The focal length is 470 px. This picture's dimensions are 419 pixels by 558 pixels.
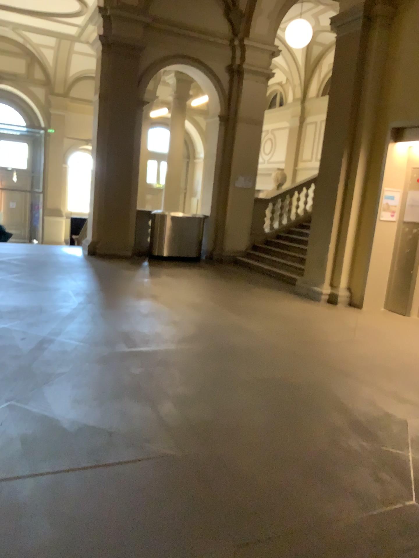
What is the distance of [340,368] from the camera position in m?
4.24

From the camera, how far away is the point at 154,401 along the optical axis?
321cm

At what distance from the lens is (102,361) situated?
3.83 m

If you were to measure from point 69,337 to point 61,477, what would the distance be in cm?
215

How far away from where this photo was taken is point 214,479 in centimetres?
238

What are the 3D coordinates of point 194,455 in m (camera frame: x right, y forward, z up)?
(-0.09, 2.59, -0.98)

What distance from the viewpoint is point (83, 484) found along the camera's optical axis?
2.25 metres

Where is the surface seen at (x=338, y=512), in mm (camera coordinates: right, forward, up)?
(611, 2242, -1124)

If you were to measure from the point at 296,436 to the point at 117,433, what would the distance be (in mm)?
1096

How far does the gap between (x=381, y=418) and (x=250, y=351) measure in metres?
1.47

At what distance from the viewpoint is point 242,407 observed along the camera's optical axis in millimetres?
3236

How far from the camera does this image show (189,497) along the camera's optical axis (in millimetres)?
2229

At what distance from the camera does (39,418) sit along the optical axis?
9.25ft

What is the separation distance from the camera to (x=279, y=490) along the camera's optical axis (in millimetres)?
2354

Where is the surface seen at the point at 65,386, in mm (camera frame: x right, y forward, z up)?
(-1024, 3311, -767)

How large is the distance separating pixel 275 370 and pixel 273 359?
0.91 feet
